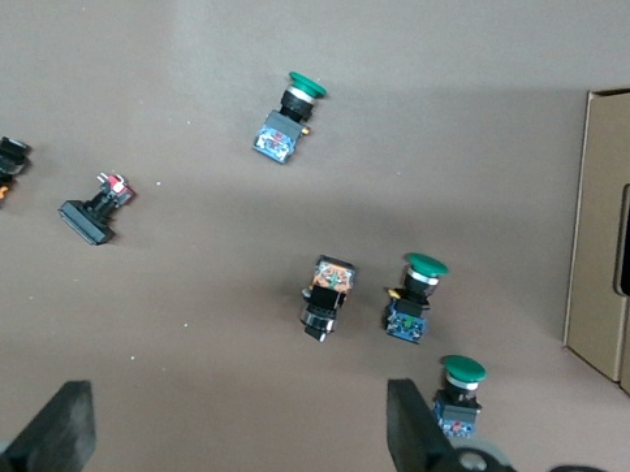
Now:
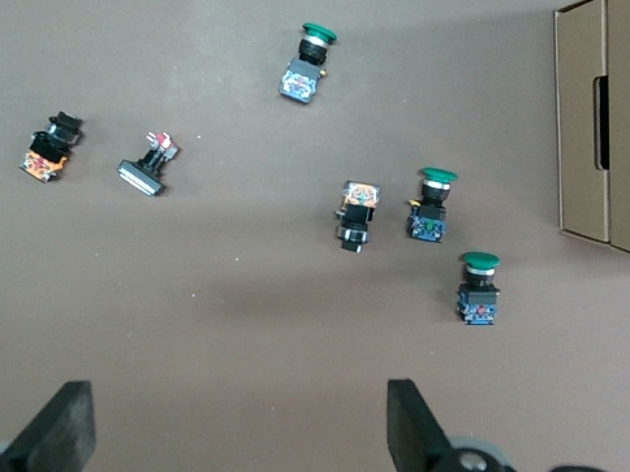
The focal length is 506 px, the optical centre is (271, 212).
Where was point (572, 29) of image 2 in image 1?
[607, 118]
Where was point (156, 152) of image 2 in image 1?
[106, 196]
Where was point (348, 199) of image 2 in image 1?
[317, 280]
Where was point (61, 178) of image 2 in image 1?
[1, 209]
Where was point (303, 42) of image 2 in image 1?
[287, 94]
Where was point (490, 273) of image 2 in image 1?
[471, 387]
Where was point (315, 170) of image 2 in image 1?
[285, 239]
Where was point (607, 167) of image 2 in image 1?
[627, 293]
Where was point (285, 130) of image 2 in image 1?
[257, 189]
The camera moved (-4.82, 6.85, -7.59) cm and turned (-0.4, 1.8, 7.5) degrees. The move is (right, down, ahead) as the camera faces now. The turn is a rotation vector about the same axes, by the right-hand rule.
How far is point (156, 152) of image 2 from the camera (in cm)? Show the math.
Match in image 1: (106, 196)
Lens distortion: small
Without the rotation = (106, 196) rotated by (0.4, -1.8, -7.5) degrees = (87, 215)
Parallax in x = 87 - 156 = -69 px
Pixels from centre = 87 - 271 = -184 px
Depth = (focal length × move right - pixels from centre × move ahead) / parallax = (506 × (-4.82) - (-184) × (-7.59)) / (-69) = (-2438.92 - 1396.56) / (-69) = -3835.48 / (-69) = 55.6 cm
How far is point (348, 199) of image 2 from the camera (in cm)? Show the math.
Match in image 1: (317, 280)
Lens distortion: small
Without the rotation = (317, 280) rotated by (0.4, -1.8, -7.5) degrees = (309, 271)
Parallax in y = 271 - 199 = 72 px
Pixels from centre = 271 - 212 = 59 px
Depth = (focal length × move down - pixels from centre × move ahead) / parallax = (506 × 6.85 - 59 × (-7.59)) / 72 = (3466.1 - (-447.81)) / 72 = 3913.91 / 72 = 54.4 cm
